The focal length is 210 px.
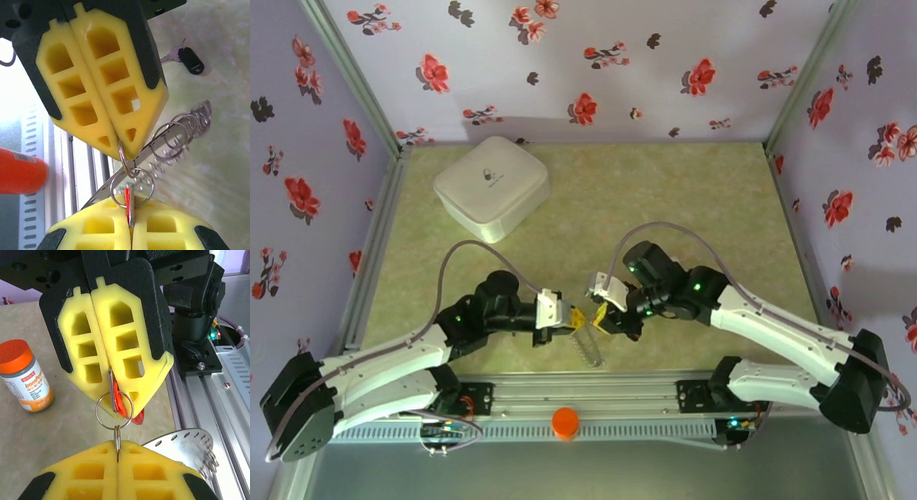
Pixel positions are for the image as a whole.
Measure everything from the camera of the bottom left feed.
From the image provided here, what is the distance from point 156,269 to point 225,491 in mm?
236

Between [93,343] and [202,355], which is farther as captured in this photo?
[202,355]

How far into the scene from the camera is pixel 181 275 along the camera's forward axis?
0.12 meters

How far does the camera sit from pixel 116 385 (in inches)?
3.79

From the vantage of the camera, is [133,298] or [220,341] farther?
[220,341]

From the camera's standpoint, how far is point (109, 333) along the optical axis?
0.09m

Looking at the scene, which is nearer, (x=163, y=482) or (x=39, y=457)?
(x=163, y=482)

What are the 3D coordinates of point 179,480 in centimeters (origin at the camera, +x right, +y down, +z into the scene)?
(1.6, 3.1, 6.1)

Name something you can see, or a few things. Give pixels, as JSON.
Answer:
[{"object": "keyring", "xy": [116, 429]}]

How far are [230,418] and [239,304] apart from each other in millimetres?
341

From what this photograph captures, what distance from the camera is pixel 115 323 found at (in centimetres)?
9.1

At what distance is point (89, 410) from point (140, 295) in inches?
10.17

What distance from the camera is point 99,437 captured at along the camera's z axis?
0.28 metres

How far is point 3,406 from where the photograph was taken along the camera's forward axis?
1.093ft

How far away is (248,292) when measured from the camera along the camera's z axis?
53.7 centimetres

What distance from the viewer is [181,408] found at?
30.9 cm

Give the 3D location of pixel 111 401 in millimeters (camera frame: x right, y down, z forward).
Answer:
(-7, 12, 96)

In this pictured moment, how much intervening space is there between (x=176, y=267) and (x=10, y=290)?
713mm
